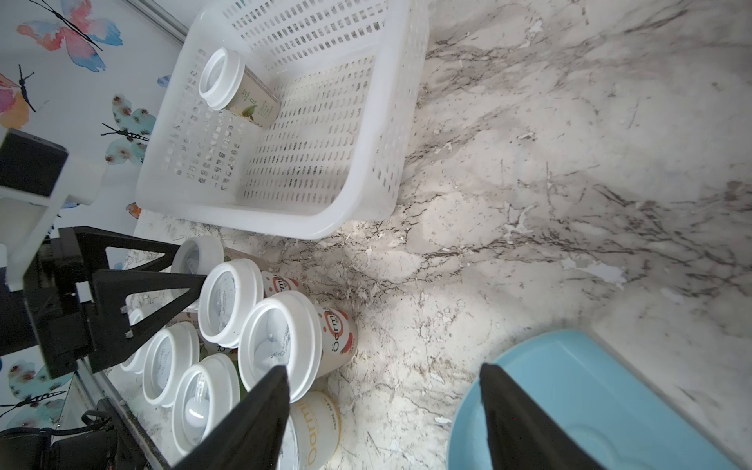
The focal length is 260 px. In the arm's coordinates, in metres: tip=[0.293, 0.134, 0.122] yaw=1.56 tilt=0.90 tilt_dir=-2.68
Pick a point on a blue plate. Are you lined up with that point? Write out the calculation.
Blue plate: pixel (596, 400)
Going straight down, the gripper lands at: (460, 353)
Gap right in the picture ≈ 0.075 m
Gap up in the picture ≈ -0.018 m
Picture right, in the arm's axes = (cos(yaw), sin(yaw)) = (cos(1.56), sin(1.56)) = (0.011, 1.000)
Picture up, in the arm's axes = (-sin(yaw), cos(yaw)) = (-1.000, 0.011)
Move = gap right × picture right + gap up × picture up = 0.075 × (0.011, 1.000) + (-0.018) × (-1.000, 0.011) = (0.019, 0.075) m
Target = tip + move = (0.293, 0.134) + (0.019, 0.075) = (0.312, 0.209) m
Distance to move = √(0.019² + 0.075²) = 0.077 m
Lined up (within 0.02 m)? 0.077 ≥ 0.02, so no
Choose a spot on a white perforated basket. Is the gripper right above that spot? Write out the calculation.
White perforated basket: pixel (306, 175)
Going straight down, the gripper lands at: (460, 353)
Gap right in the picture ≈ -0.167 m
Gap up in the picture ≈ 0.178 m
Picture right, in the arm's axes = (cos(yaw), sin(yaw)) = (cos(1.56), sin(1.56)) = (0.011, 1.000)
Picture up, in the arm's axes = (-sin(yaw), cos(yaw)) = (-1.000, 0.011)
Move = gap right × picture right + gap up × picture up = -0.167 × (0.011, 1.000) + 0.178 × (-1.000, 0.011) = (-0.180, -0.165) m
Target = tip + move = (0.293, 0.134) + (-0.180, -0.165) = (0.113, -0.031) m
Distance to move = √((-0.180)² + (-0.165)²) = 0.244 m
Lined up (within 0.02 m)? 0.244 ≥ 0.02, so no
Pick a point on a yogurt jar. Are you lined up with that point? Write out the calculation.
Yogurt jar: pixel (231, 89)
Going straight down, the gripper lands at: (460, 353)
Gap right in the picture ≈ -0.227 m
Gap up in the picture ≈ 0.267 m
Picture right, in the arm's axes = (cos(yaw), sin(yaw)) = (cos(1.56), sin(1.56)) = (0.011, 1.000)
Picture up, in the arm's axes = (-sin(yaw), cos(yaw)) = (-1.000, 0.011)
Move = gap right × picture right + gap up × picture up = -0.227 × (0.011, 1.000) + 0.267 × (-1.000, 0.011) = (-0.269, -0.224) m
Target = tip + move = (0.293, 0.134) + (-0.269, -0.224) = (0.024, -0.090) m
Distance to move = √((-0.269)² + (-0.224)²) = 0.350 m
Lined up (within 0.02 m)? 0.350 ≥ 0.02, so no
